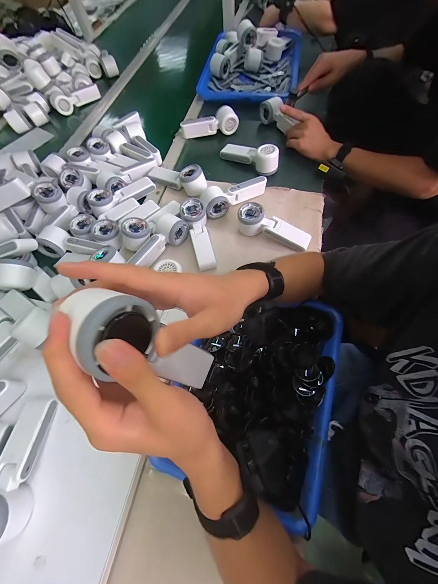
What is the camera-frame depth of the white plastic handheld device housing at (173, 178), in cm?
58.4
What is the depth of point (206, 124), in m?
0.655
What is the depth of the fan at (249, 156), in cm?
61.7
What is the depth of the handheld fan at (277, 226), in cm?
50.9
